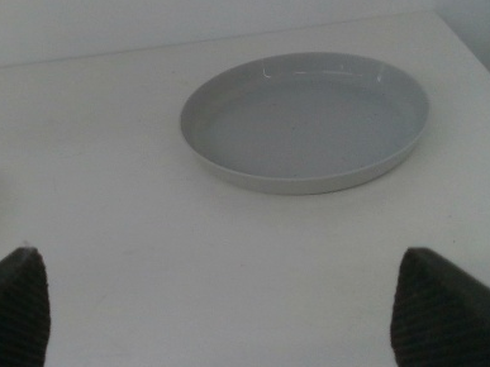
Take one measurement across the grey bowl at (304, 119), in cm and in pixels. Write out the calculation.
Real span ≈ 17.8 cm
Edges: (180, 123), (426, 123)
Span in the image = 426 - 180 = 246 px
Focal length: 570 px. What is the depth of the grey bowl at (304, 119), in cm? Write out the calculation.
Distance = focal length * real span / span in the image = 570 * 17.8 / 246 = 41.2 cm
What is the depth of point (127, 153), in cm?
45.6
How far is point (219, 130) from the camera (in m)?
0.453
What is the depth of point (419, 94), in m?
0.425
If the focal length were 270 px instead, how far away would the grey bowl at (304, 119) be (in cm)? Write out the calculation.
Distance = focal length * real span / span in the image = 270 * 17.8 / 246 = 19.5 cm
